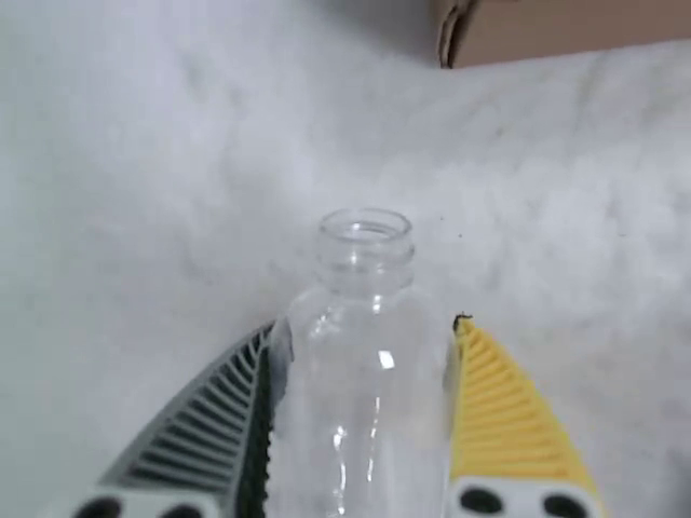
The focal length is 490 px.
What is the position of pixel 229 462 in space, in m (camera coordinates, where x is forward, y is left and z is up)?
(0.084, 0.020, -0.034)

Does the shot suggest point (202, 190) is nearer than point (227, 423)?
No

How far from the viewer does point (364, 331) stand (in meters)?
0.137

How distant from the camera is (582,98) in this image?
13.9cm

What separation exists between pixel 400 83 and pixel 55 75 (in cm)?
11.5

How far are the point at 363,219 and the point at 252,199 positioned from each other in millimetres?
36

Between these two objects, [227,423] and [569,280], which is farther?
[569,280]

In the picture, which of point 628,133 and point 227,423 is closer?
point 227,423

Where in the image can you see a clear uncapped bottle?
(366, 409)

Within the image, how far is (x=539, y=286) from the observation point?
0.146m

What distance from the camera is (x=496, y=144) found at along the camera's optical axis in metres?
0.143

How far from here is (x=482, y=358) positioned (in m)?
0.113

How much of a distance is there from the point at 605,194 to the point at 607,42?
0.041m

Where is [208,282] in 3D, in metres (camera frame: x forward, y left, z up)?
(0.160, 0.045, -0.007)

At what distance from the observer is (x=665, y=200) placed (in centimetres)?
13.9

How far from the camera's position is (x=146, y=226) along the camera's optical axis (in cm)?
16.1

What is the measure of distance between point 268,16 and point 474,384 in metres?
0.124

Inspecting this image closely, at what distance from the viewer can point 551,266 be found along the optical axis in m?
0.145
